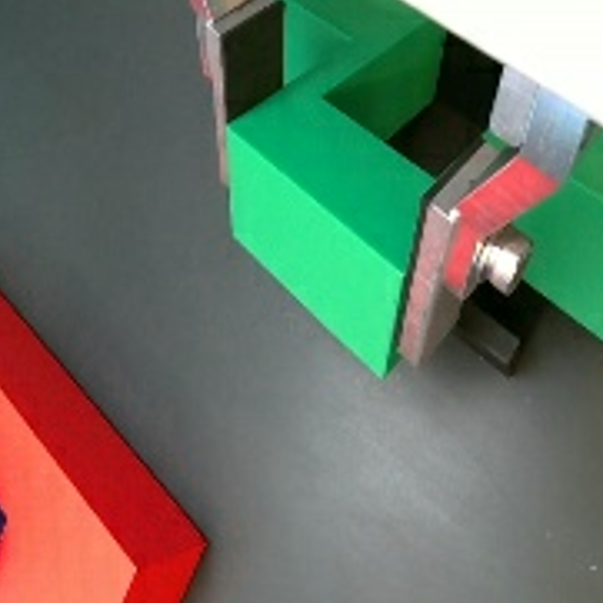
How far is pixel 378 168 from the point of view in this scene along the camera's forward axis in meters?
0.150

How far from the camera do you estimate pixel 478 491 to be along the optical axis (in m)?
0.200

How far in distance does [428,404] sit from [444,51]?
10.5 centimetres

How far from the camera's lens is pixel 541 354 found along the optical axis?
0.650 ft

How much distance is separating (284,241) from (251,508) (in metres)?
0.114

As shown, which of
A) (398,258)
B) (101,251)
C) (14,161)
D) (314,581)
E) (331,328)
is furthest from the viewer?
(14,161)

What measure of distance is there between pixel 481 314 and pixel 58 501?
17.2 cm

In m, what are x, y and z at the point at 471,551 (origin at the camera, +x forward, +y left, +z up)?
(0.198, -0.066, -0.073)

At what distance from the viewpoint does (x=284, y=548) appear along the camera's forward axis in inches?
8.89

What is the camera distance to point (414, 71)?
205 mm

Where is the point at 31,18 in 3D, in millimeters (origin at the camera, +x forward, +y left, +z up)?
(332, 169, 133)

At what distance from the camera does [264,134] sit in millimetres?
156

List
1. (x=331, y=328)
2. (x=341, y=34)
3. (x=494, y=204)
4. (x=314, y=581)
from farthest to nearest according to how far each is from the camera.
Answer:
(x=314, y=581) > (x=341, y=34) > (x=331, y=328) > (x=494, y=204)

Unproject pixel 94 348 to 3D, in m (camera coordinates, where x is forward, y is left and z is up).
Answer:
(0.280, 0.112, -0.019)

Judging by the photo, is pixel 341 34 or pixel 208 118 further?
pixel 208 118

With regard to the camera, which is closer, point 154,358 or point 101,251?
point 154,358

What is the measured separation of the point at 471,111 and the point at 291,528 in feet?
0.494

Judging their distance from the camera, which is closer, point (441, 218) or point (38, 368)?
point (441, 218)

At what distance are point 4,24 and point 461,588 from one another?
363 millimetres

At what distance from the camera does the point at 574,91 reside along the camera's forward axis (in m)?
0.069

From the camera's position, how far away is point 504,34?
0.073 metres

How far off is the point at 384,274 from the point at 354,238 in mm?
11

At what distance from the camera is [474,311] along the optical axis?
0.163 m
